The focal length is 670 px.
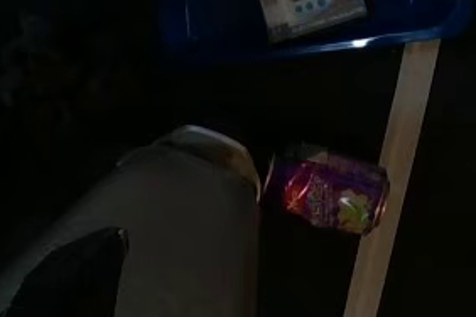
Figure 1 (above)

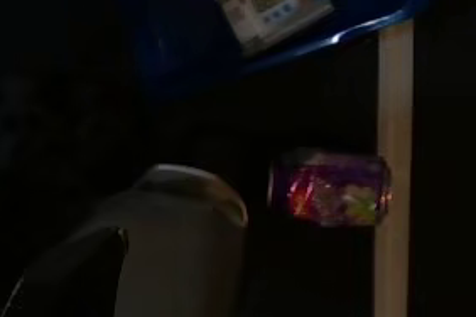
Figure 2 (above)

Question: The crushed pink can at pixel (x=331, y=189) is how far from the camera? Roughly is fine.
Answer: about 583 mm

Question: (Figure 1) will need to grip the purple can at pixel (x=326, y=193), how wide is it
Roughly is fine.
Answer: about 67 mm

